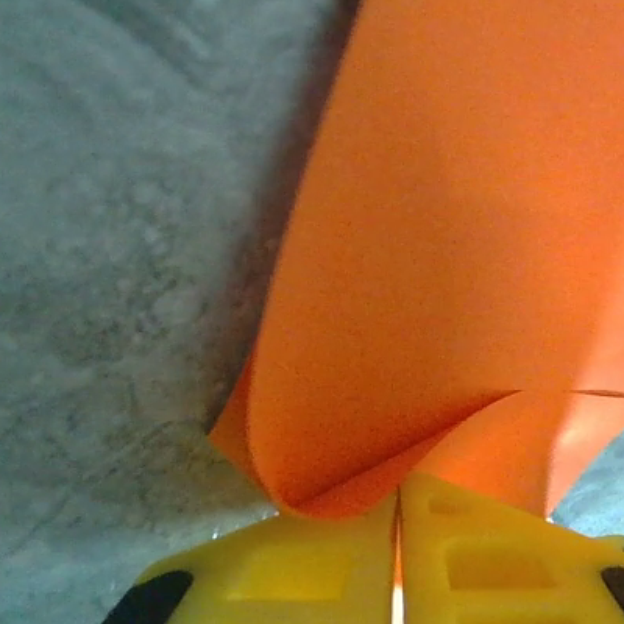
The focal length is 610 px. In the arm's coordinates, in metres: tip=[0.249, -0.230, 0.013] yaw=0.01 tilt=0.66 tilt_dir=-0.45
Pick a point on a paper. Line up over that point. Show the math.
Paper: pixel (579, 184)
Where the gripper would land: (385, 500)
Offset right in the image ≈ 0.025 m
Offset up in the image ≈ 0.049 m
Image right, in the arm's axes = (cos(yaw), sin(yaw)) = (cos(0.01), sin(0.01)) = (1.000, 0.010)
Image up, in the arm's axes = (-sin(yaw), cos(yaw)) = (-0.010, 1.000)
Move = offset right × image right + offset up × image up = 0.025 × (1.000, 0.010) + 0.049 × (-0.010, 1.000) = (0.025, 0.049) m
Target = tip + move = (0.249, -0.230) + (0.025, 0.049) = (0.274, -0.181) m
Length of the move = √(0.025² + 0.049²) = 0.055 m
Lined up before the move (within 0.02 m)? 0.055 ≥ 0.02, so no
